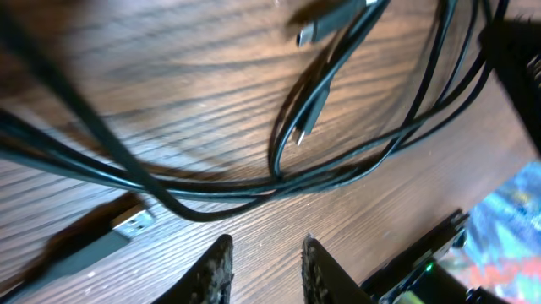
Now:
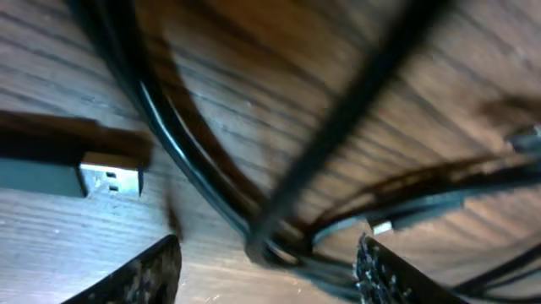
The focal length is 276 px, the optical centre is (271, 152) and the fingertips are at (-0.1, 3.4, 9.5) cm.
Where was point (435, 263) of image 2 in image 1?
[374, 123]
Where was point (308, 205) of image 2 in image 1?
[254, 156]
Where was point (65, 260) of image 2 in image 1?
[154, 284]
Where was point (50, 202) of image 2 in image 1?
[118, 258]
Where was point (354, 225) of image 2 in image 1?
[284, 149]
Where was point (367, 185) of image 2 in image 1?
[274, 120]
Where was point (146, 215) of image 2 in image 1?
[172, 228]
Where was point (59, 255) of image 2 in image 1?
[148, 284]
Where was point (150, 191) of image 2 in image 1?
[161, 214]
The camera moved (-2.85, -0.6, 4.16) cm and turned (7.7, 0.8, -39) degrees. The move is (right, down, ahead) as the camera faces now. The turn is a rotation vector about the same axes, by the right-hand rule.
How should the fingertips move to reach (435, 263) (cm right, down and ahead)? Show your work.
In image 1: (374, 123)
Lens distortion: small
With the camera's turn undone = (374, 123) rotated by (-7.7, -0.8, 39) degrees = (354, 228)
Shift in x = 354 - 435 = -81 px
Pixels from centre = 354 - 271 = 83 px
Depth = (focal length * move right - pixels from centre * move ahead) / shift = (276 * (-2.85) - 83 * 4.16) / (-81) = (-786.6 - 345.28) / (-81) = -1131.88 / (-81) = 14.0 cm
Right of the camera ~ 8.5 cm
Down from the camera ~ 5.7 cm
Offset = (right, down, depth) - fingertips = (8.5, 5.7, 14.0) - (-0.1, 3.4, 9.5) = (8.6, 2.3, 4.5) cm
Between the fingers? no
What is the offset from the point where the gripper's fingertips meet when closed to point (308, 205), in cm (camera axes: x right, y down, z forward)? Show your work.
In image 1: (254, 156)
Lens distortion: small
With the camera's turn undone = (254, 156) rotated by (-7.7, -0.8, 39) degrees = (239, 178)
Shift in x = 239 - 308 = -69 px
Pixels from centre = 239 - 271 = -32 px
Depth = (focal length * move right - pixels from centre * move ahead) / shift = (276 * (-2.85) - (-32) * 4.16) / (-69) = (-786.6 - (-133.12)) / (-69) = -653.48 / (-69) = 9.5 cm
Right of the camera = (x - centre x) * depth / focal length = (308 - 271) * 9.5 / 276 = 1.3 cm
Down from the camera = (y - centre y) * depth / focal length = (205 - 152) * 9.5 / 276 = 1.8 cm
Offset = (right, down, depth) - fingertips = (1.3, 1.8, 9.5) - (-0.1, 3.4, 9.5) = (1.4, -1.6, 0.0) cm
Between the fingers? maybe
